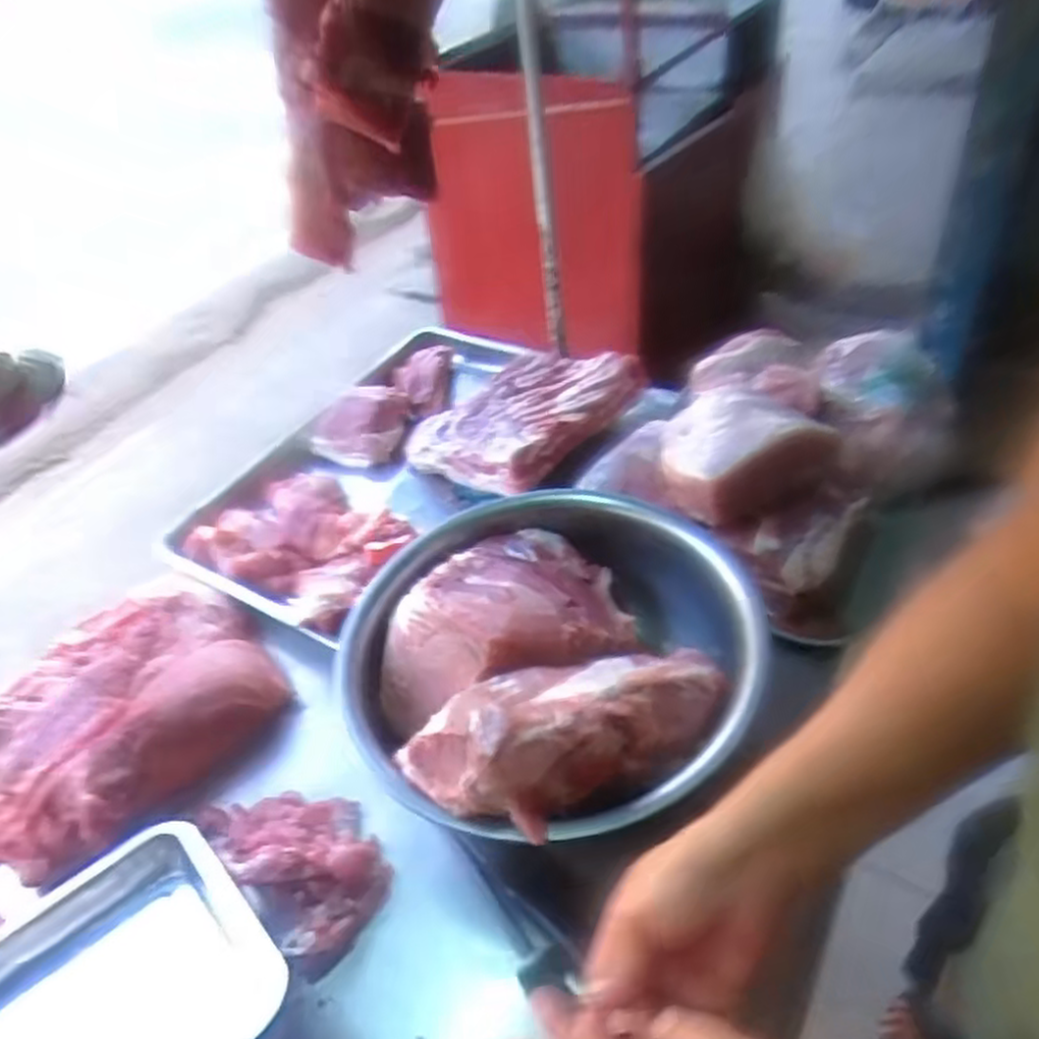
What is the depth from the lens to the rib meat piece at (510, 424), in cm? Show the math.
Edge pixels: (448, 480), (632, 356)
Actual size parallel to the image plane: about 30.4 cm
Size in the image = sqrt((632 - 448)^2 + (480 - 356)^2) = 222 px
Focal length: about 770 px
Depth = focal length * actual size / size in the image = 770 * 30.4 / 222 = 105.4 cm
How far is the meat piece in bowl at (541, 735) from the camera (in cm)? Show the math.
Edge pixels: (445, 810), (696, 650)
Actual size parallel to the image plane: about 23.9 cm
Size in the image = sqrt((696 - 445)^2 + (810 - 650)^2) = 298 px
Depth = focal length * actual size / size in the image = 770 * 23.9 / 298 = 61.8 cm
